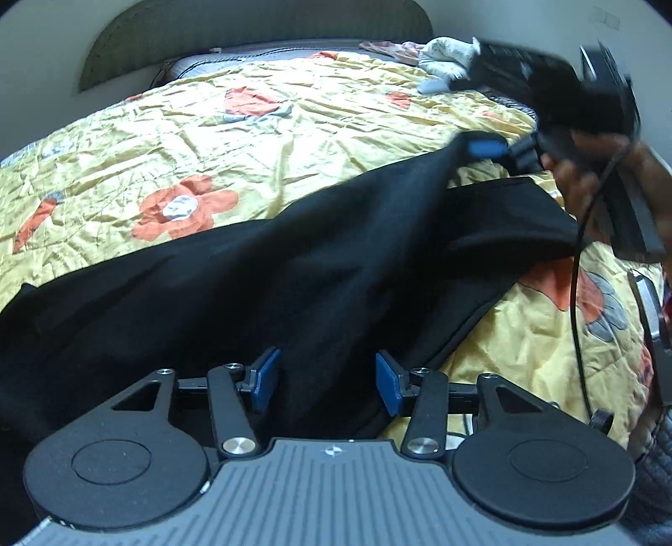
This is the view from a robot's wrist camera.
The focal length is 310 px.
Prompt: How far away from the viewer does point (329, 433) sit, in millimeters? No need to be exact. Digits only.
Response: 136

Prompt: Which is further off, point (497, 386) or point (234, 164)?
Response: point (234, 164)

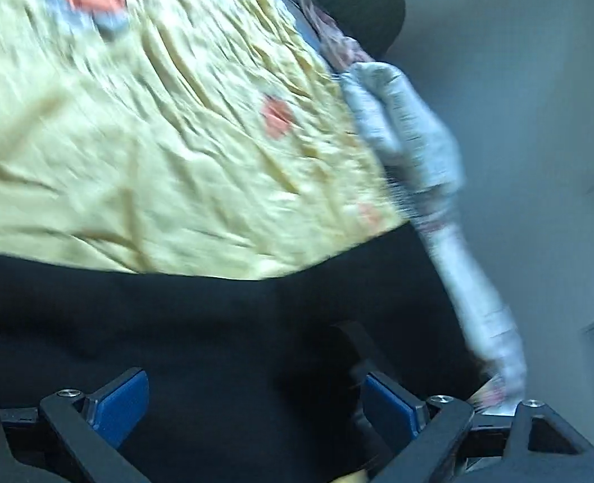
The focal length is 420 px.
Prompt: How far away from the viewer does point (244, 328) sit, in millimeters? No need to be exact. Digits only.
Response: 232

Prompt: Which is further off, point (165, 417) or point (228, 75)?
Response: point (228, 75)

